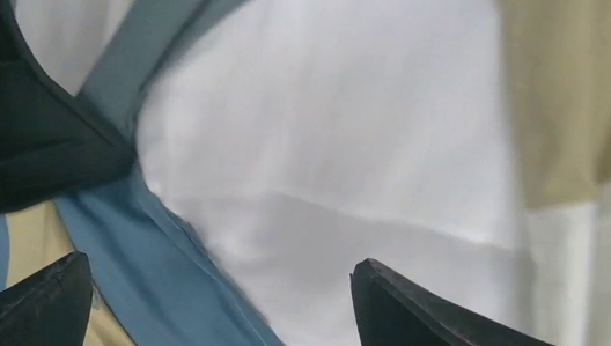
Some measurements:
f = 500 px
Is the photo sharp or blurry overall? rather blurry
From the camera, how far is the point at (x=287, y=31) (cm)? About 22.1 cm.
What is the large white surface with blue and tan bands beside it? some kind of fabric
Is the point at (x=76, y=297) or is the point at (x=319, y=237) the farther one from the camera? The point at (x=319, y=237).
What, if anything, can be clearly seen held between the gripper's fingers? nothing clearly held
How far does the camera sit from the spot @ (x=348, y=122) (cm)? About 22.0 cm.
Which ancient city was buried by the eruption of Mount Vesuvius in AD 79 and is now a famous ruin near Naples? Pompeii
